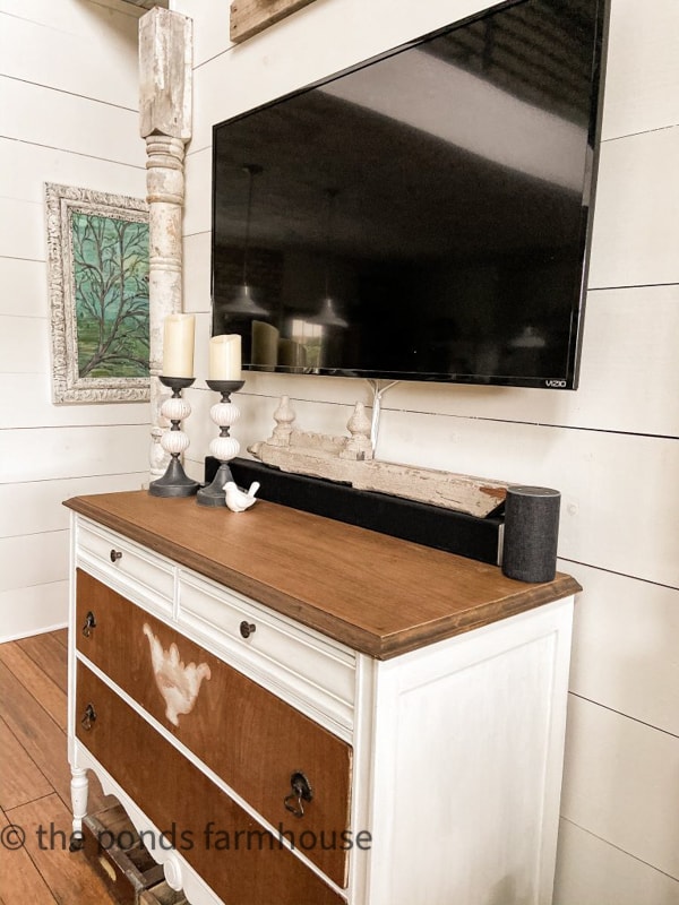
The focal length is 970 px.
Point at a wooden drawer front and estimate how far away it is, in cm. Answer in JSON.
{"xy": [223, 717], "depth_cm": 176.1}
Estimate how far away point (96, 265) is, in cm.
345.3
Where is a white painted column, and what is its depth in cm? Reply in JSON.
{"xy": [163, 177], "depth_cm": 258.5}
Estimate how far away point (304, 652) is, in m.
1.589
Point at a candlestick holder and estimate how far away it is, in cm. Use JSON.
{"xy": [222, 441], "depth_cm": 221.0}
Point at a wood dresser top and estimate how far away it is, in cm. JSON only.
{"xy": [327, 568], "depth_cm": 171.3}
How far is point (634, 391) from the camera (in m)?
1.707
